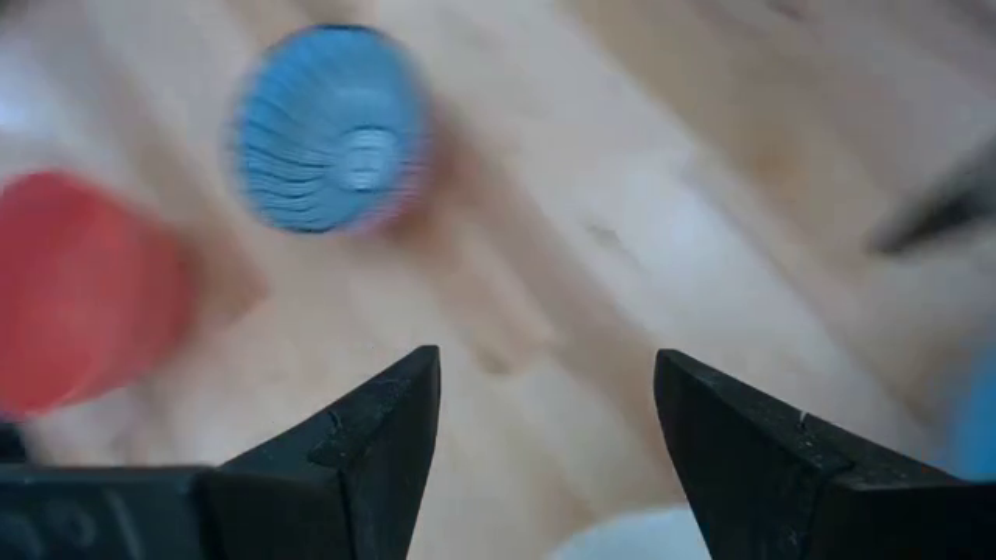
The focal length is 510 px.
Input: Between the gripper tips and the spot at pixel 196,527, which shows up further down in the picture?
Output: The spot at pixel 196,527
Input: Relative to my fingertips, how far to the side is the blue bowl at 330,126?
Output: Left: 12.2 cm
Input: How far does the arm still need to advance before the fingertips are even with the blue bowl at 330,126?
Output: Around 23.7 cm
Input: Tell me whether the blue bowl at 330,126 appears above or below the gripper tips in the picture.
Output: Above
